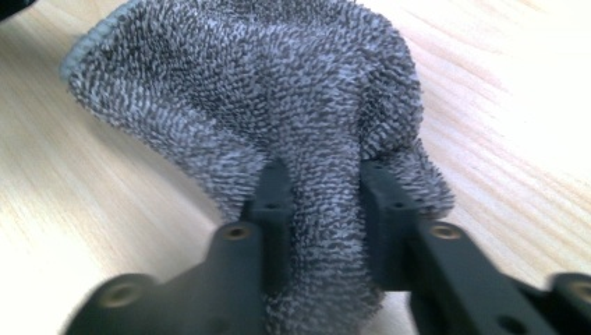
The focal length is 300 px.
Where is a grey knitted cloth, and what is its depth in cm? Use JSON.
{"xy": [243, 83], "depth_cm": 10.3}
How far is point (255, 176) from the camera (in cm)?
9.6
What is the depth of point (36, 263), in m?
0.107
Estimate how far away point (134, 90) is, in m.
0.102
